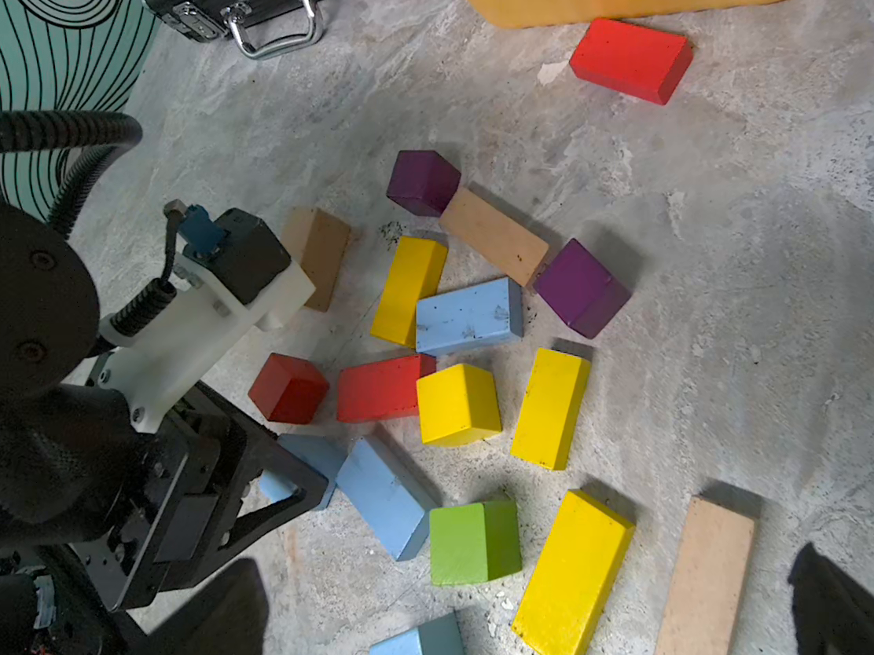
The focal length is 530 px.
**Question:** Check whether the width of the green block located at (473,535) is under 1 inch. Return a boolean.
**Answer:** False

**Question:** Camera-to-green block located at (473,535) range (inches)?
**Answer:** About 9.2 inches

